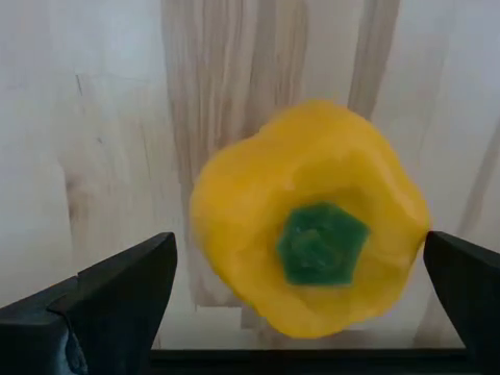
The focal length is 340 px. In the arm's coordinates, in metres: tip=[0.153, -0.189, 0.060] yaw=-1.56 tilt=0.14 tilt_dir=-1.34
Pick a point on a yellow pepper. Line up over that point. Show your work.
Yellow pepper: at (307, 217)
Where the gripper would land: (301, 249)
Gap right in the image ≈ 0.002 m
Gap up in the image ≈ 0.011 m
Image right, in the arm's axes = (cos(yaw), sin(yaw)) = (cos(-1.56), sin(-1.56)) = (0.011, -1.000)
Image up, in the arm's axes = (-sin(yaw), cos(yaw)) = (1.000, 0.011)
Move = gap right × image right + gap up × image up = 0.002 × (0.011, -1.000) + 0.011 × (1.000, 0.011) = (0.011, -0.002) m
New position = tip + move = (0.153, -0.189) + (0.011, -0.002) = (0.164, -0.191) m
Length of the move = √(0.011² + (-0.002)²) = 0.011 m
Already lined up (within 0.02 m)? 0.011 < 0.02, so yes
